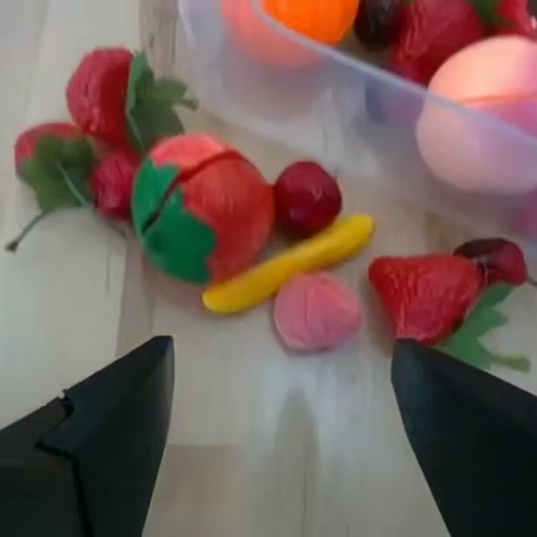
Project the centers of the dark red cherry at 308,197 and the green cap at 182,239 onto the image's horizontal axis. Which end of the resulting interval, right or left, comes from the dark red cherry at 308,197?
Right
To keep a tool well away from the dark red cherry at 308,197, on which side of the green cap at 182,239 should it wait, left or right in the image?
Left
